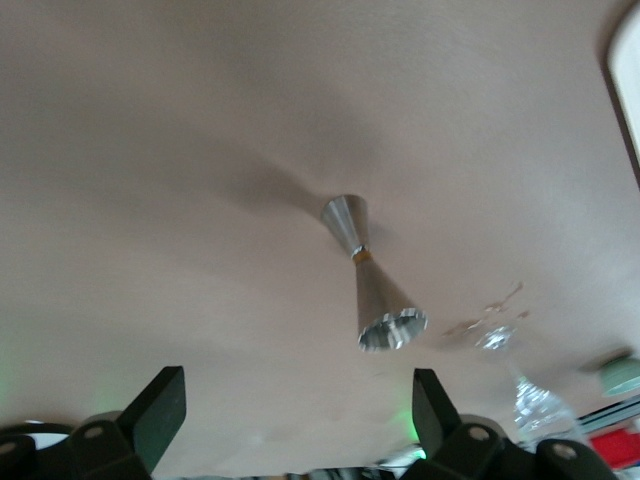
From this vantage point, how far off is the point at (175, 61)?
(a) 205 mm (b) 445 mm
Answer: a
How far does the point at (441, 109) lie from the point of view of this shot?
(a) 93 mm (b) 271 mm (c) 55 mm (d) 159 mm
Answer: b
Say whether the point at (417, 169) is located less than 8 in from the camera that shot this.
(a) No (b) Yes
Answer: a
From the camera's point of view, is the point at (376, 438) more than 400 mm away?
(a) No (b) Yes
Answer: b
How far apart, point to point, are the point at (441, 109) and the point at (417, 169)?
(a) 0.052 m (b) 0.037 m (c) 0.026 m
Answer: a
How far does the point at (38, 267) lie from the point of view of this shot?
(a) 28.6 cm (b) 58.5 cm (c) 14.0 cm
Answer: a
